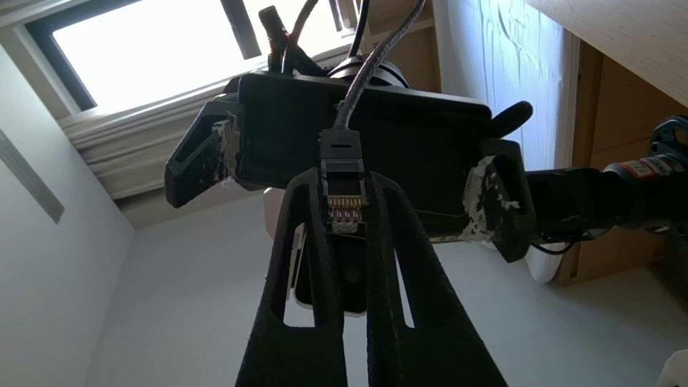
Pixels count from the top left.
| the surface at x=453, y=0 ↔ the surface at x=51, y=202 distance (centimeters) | 246.9 |
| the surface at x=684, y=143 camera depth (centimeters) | 59.2 |
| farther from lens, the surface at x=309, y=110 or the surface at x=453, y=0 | surface at x=453, y=0 |
